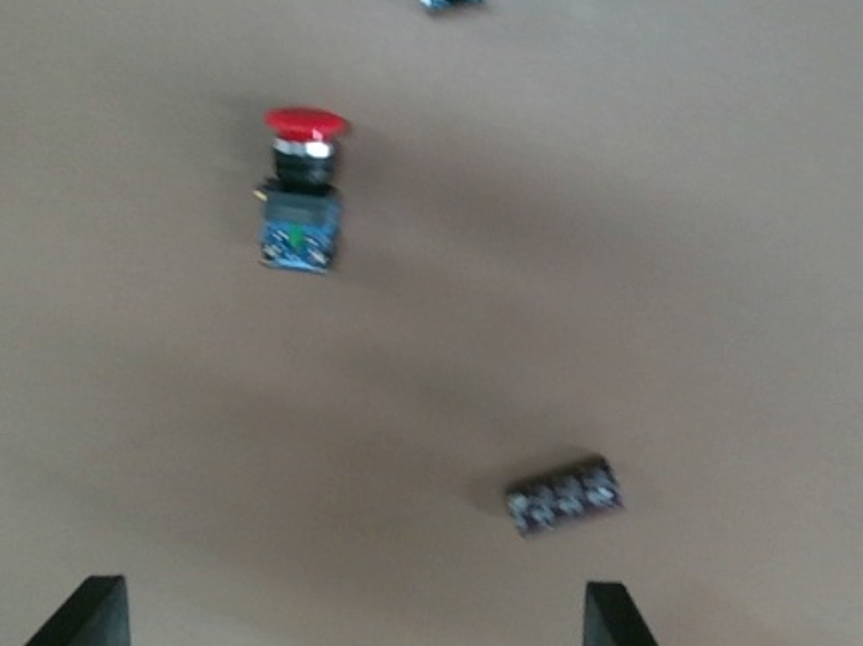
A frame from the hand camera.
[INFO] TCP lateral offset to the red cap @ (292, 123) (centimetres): 4.5 left
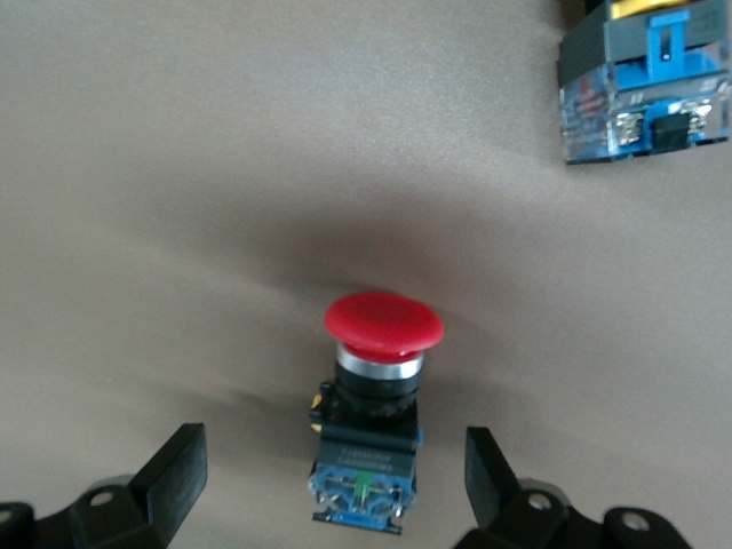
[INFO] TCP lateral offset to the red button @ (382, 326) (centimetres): 1.5 right
